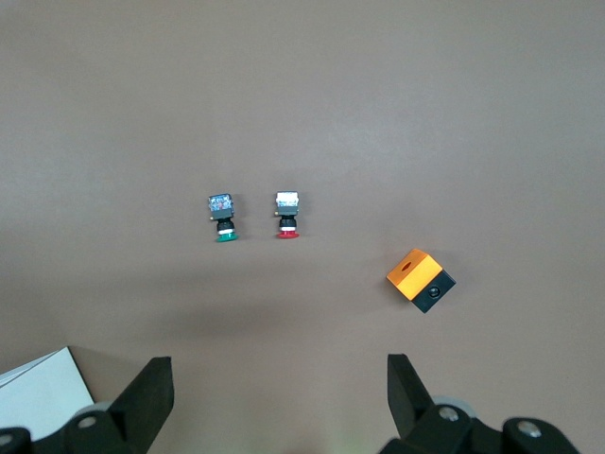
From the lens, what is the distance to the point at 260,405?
2.223 feet

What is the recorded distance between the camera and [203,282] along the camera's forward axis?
65.2 cm

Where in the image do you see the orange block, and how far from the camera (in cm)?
[422, 280], 57.2 cm

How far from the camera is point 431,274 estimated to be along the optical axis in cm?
57.1

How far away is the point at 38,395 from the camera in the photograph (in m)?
0.562

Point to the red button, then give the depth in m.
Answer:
(287, 215), 0.612 m

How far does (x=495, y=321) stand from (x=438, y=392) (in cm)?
16.9

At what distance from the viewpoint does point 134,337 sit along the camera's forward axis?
660 mm

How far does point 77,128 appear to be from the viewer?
24.59 inches

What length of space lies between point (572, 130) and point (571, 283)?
0.886ft

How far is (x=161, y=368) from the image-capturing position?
145mm

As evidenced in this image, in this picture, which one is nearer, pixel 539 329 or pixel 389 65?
pixel 389 65

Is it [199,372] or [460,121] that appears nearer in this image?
[460,121]

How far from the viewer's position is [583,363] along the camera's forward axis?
2.193 feet

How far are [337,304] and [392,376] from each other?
0.520 meters

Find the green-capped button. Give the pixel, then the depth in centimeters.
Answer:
[223,217], 61.2 centimeters

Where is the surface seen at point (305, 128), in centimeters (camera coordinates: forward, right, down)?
(62.4, 0.2, -17.1)

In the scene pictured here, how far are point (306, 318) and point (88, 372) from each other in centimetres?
41.5

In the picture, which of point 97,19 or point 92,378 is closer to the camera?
point 97,19

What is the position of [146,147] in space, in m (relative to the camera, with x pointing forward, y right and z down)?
(0.628, -0.274, -0.140)
